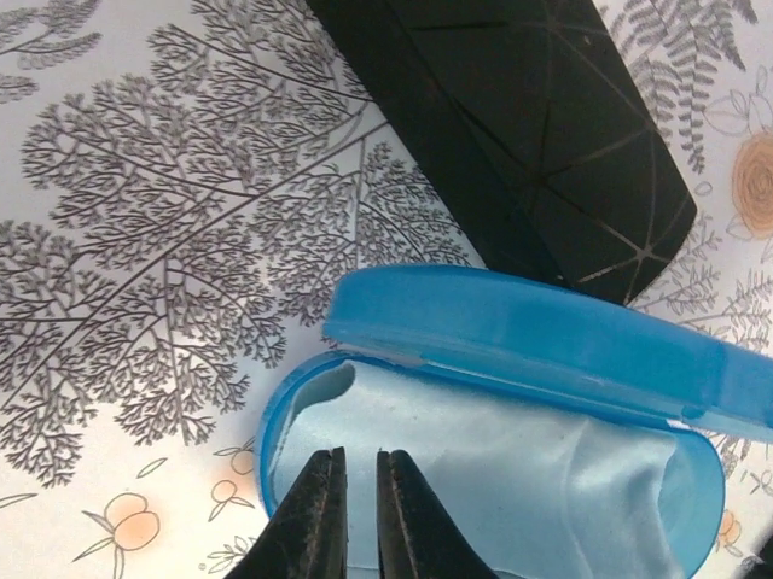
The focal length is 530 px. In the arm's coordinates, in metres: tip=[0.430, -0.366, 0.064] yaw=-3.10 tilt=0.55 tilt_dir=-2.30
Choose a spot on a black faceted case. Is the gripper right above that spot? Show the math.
Black faceted case: pixel (493, 75)
Spot straight below the gripper: (299, 417)
Offset right in the picture: about 0.039 m
Offset up in the picture: about 0.080 m
Picture right, in the arm's axes = (cos(yaw), sin(yaw)) = (cos(-3.10), sin(-3.10)) = (-0.999, -0.042)
Picture up, in the arm's axes = (-sin(yaw), cos(yaw)) = (0.042, -0.999)
Move = offset right * picture right + offset up * picture up = 0.039 * (-0.999, -0.042) + 0.080 * (0.042, -0.999) = (-0.036, -0.082) m
Target = tip + move = (0.430, -0.366) + (-0.036, -0.082) = (0.394, -0.448) m
Length of the move = sqrt((-0.036)^2 + (-0.082)^2) = 0.090 m
Lined up (within 0.02 m)? 0.090 >= 0.02, so no
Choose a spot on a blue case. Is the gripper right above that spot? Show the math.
Blue case: pixel (489, 331)
Spot straight below the gripper: (299, 417)
Offset right in the picture: about 0.015 m
Offset up in the picture: about 0.027 m
Picture right, in the arm's axes = (cos(yaw), sin(yaw)) = (cos(-3.10), sin(-3.10)) = (-0.999, -0.042)
Picture up, in the arm's axes = (-sin(yaw), cos(yaw)) = (0.042, -0.999)
Move = offset right * picture right + offset up * picture up = 0.015 * (-0.999, -0.042) + 0.027 * (0.042, -0.999) = (-0.014, -0.028) m
Target = tip + move = (0.430, -0.366) + (-0.014, -0.028) = (0.416, -0.394) m
Length of the move = sqrt((-0.014)^2 + (-0.028)^2) = 0.031 m
Lined up (within 0.02 m)? 0.031 >= 0.02, so no
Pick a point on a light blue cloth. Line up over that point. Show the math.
Light blue cloth: pixel (542, 475)
Spot straight below the gripper: (299, 417)
Offset right in the picture: about 0.082 m
Offset up in the picture: about -0.031 m
Picture right, in the arm's axes = (cos(yaw), sin(yaw)) = (cos(-3.10), sin(-3.10)) = (-0.999, -0.042)
Picture up, in the arm's axes = (-sin(yaw), cos(yaw)) = (0.042, -0.999)
Move = offset right * picture right + offset up * picture up = 0.082 * (-0.999, -0.042) + (-0.031) * (0.042, -0.999) = (-0.083, 0.028) m
Target = tip + move = (0.430, -0.366) + (-0.083, 0.028) = (0.347, -0.338) m
Length of the move = sqrt((-0.083)^2 + 0.028^2) = 0.088 m
Lined up before moving (within 0.02 m)? 0.088 >= 0.02, so no
